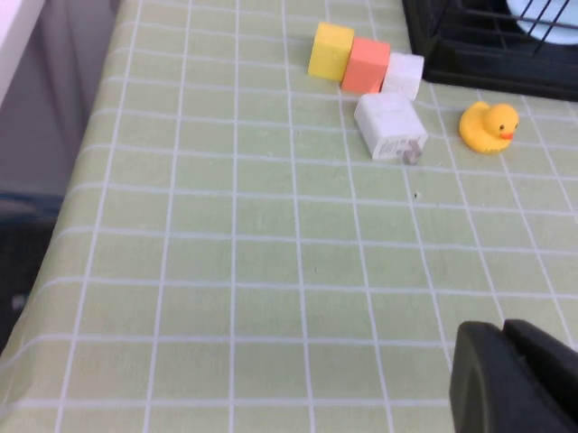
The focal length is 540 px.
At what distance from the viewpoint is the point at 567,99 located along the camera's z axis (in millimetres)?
569

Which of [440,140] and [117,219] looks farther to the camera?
[440,140]

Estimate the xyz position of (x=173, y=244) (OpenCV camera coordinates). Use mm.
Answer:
(-82, 15, 398)

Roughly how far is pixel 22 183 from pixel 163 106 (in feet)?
2.681

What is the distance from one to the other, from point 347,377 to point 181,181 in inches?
7.79

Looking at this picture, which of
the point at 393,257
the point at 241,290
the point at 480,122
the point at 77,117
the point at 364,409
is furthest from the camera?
the point at 77,117

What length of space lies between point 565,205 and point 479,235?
0.097m

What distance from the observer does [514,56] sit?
0.555 meters

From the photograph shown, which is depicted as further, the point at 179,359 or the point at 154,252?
the point at 154,252

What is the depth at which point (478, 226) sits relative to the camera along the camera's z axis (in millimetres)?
450

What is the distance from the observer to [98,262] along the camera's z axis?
38.0cm

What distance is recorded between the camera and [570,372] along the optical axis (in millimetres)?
88

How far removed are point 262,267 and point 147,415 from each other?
0.416ft

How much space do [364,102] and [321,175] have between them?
0.272 feet

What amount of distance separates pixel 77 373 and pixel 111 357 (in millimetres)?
21

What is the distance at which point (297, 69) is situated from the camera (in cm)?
54.1

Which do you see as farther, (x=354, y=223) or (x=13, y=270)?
(x=13, y=270)

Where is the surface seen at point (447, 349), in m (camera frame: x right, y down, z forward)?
(0.112, 0.087, 0.379)

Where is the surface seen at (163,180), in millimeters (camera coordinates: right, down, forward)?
(-96, -34, 433)

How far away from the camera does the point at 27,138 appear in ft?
3.444

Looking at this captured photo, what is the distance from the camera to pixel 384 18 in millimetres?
614

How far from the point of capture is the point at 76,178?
43.1cm

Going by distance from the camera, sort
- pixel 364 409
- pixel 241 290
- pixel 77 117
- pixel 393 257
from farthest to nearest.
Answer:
pixel 77 117 → pixel 393 257 → pixel 241 290 → pixel 364 409
